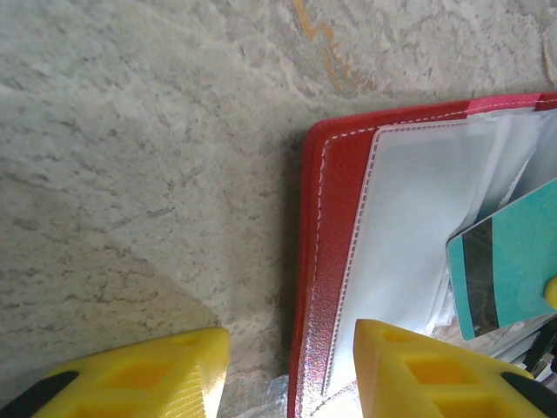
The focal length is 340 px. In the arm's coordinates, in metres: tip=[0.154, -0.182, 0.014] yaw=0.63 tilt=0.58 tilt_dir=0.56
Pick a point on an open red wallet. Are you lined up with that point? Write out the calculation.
Open red wallet: at (313, 261)
Spot straight below the gripper: (273, 320)
Gap right in the picture: about 0.008 m
Gap up in the picture: about 0.023 m
Picture right, in the arm's axes = (cos(yaw), sin(yaw)) = (cos(0.63), sin(0.63)) = (0.808, 0.589)
Picture up, in the arm's axes = (-sin(yaw), cos(yaw)) = (-0.589, 0.808)
Move = gap right * picture right + gap up * picture up = 0.008 * (0.808, 0.589) + 0.023 * (-0.589, 0.808) = (-0.007, 0.023) m
New position = tip + move = (0.154, -0.182) + (-0.007, 0.023) = (0.147, -0.159) m
Distance to move = sqrt((-0.007)^2 + 0.023^2) = 0.024 m
Lined up (within 0.02 m)? 0.024 >= 0.02, so no
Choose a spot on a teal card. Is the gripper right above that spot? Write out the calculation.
Teal card: at (513, 257)
Spot straight below the gripper: (273, 320)
Gap right in the picture: about 0.110 m
Gap up in the picture: about -0.012 m (as if seen from straight overhead; perspective puts the point's pixel above the landing spot)
Picture right, in the arm's axes = (cos(yaw), sin(yaw)) = (cos(0.63), sin(0.63)) = (0.808, 0.589)
Picture up, in the arm's axes = (-sin(yaw), cos(yaw)) = (-0.589, 0.808)
Move = gap right * picture right + gap up * picture up = 0.110 * (0.808, 0.589) + (-0.012) * (-0.589, 0.808) = (0.096, 0.055) m
New position = tip + move = (0.154, -0.182) + (0.096, 0.055) = (0.250, -0.127) m
Distance to move = sqrt(0.096^2 + 0.055^2) = 0.111 m
Lined up (within 0.02 m)? 0.111 >= 0.02, so no
